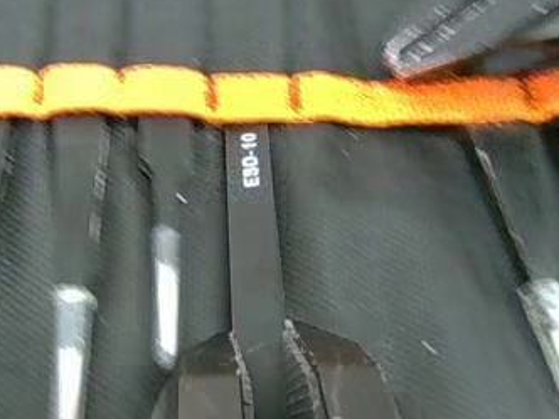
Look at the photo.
**What's the distance from my viewpoint to the point at x=325, y=7? Answer in a sentence.**
Looking through the camera, the point at x=325, y=7 is about 5.9 inches away.

**Given the point at x=526, y=386 and the point at x=130, y=39, return the one farther from the camera. Answer in a sentence.**
Measured from the camera, the farther of the point at x=526, y=386 and the point at x=130, y=39 is the point at x=130, y=39.

**What depth would a depth sensor at the camera report for the slim black tweezer @ x=251, y=241? Answer in a sentence.**
The slim black tweezer @ x=251, y=241 appears at a camera distance of 4.4 inches.

